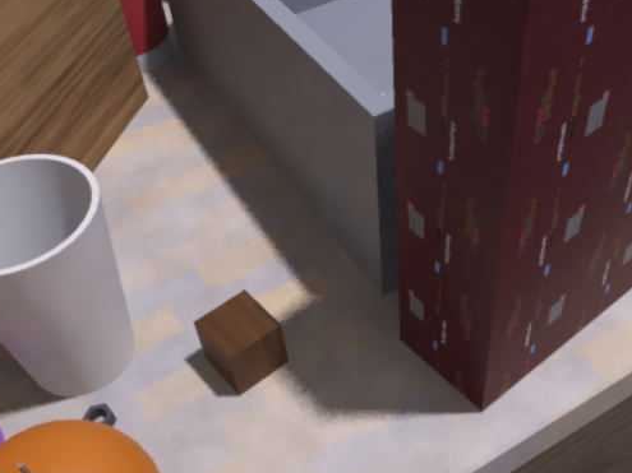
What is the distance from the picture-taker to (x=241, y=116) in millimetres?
530

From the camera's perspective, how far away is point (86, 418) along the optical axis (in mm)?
376

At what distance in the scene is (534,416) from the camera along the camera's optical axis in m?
0.360

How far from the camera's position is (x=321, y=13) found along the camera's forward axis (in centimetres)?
63.0

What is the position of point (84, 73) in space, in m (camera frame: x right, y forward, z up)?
(-0.143, 0.494, 0.101)

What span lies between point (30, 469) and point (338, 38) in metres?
0.414

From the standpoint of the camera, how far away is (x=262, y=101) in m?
0.474

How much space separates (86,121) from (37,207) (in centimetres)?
13.5

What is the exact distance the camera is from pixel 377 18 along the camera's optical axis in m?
0.617

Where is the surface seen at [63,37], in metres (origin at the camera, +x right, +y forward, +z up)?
(-0.148, 0.468, 0.117)

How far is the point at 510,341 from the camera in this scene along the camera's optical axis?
0.338 meters

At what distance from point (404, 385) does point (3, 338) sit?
187 mm

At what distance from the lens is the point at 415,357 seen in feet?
1.280

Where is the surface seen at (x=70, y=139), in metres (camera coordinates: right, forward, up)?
(-0.151, 0.489, 0.060)

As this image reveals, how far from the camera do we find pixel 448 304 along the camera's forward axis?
1.107ft

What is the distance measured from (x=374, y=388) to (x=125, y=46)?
299 mm
